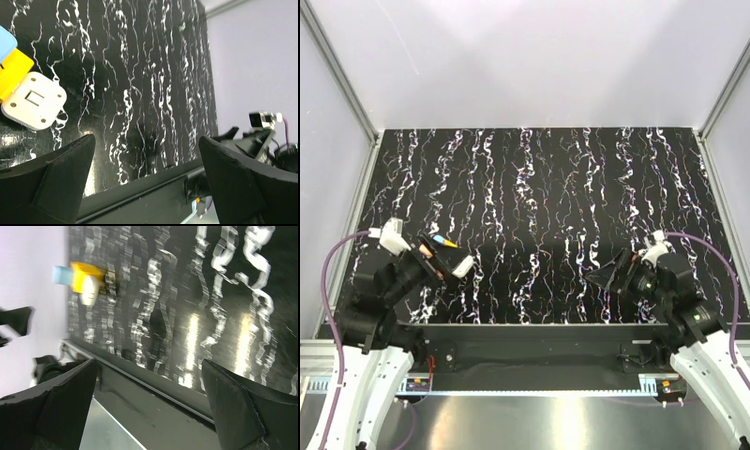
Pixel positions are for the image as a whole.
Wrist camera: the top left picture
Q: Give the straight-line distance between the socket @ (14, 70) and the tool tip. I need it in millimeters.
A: 171 mm
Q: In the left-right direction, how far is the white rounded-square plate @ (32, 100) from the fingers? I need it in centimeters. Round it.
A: Left 14 cm
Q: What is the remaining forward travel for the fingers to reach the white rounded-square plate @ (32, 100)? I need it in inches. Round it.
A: 3 in
